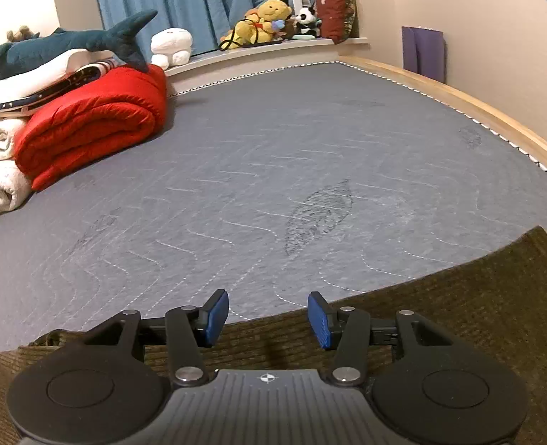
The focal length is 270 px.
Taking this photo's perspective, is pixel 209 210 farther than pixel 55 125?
No

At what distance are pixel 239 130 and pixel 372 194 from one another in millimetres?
394

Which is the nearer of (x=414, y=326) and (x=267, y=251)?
(x=414, y=326)

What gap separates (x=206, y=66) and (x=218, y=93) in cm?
26.0

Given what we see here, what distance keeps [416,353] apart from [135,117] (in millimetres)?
821

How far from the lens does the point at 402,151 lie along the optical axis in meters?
0.45

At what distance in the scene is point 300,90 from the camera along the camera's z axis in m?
0.83

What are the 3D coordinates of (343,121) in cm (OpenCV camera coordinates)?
(16.6, -24.0, 58.2)

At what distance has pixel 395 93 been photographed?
2.346ft

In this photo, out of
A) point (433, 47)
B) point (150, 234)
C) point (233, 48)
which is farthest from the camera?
point (233, 48)

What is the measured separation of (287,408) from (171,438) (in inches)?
0.95

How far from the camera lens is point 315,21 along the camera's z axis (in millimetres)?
1133

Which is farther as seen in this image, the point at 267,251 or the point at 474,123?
the point at 474,123

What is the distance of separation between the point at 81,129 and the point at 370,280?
85.0 cm

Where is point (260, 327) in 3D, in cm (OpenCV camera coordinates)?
(-1.2, 9.3, 22.4)

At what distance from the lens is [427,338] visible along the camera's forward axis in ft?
0.23

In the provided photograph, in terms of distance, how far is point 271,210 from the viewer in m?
0.38

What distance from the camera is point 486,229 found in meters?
0.28

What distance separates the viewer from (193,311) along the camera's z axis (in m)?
0.10

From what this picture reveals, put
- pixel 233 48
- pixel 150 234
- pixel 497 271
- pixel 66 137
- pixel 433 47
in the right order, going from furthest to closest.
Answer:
pixel 233 48, pixel 433 47, pixel 66 137, pixel 150 234, pixel 497 271

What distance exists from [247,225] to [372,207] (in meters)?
0.17

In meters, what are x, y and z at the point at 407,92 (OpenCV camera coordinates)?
(0.438, -0.431, 0.720)

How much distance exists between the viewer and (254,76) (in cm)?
111.9
